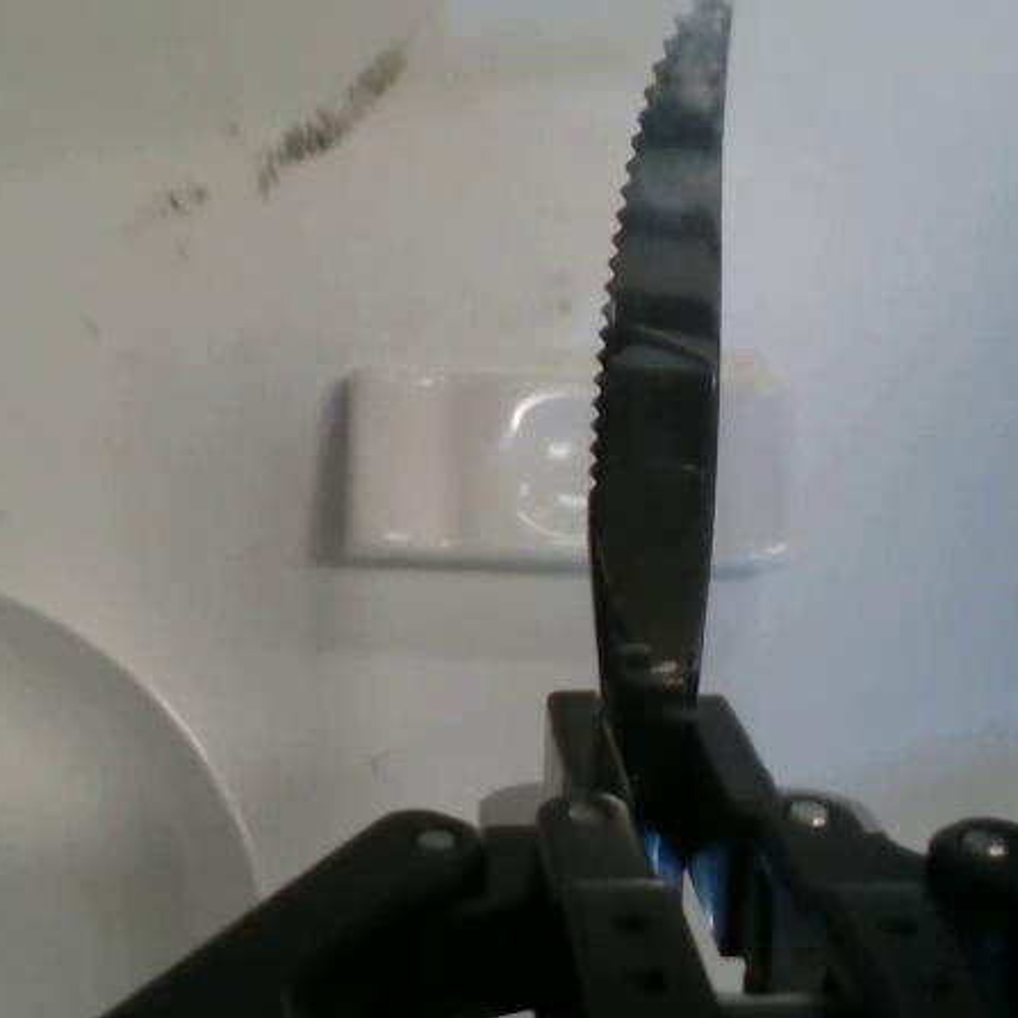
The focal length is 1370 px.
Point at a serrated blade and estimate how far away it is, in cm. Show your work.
Position in the image: (663, 436)
Edges: (601, 355), (721, 361)
Apparent span = √((721 − 601)² + (361 − 355)²) = 120 px
Actual span ≈ 1.5 cm
Depth = focal length × actual span / apparent span = 1370 × 1.5 / 120 = 17.1 cm
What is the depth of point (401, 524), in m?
0.316
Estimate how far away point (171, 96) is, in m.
0.325
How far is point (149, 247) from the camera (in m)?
0.325
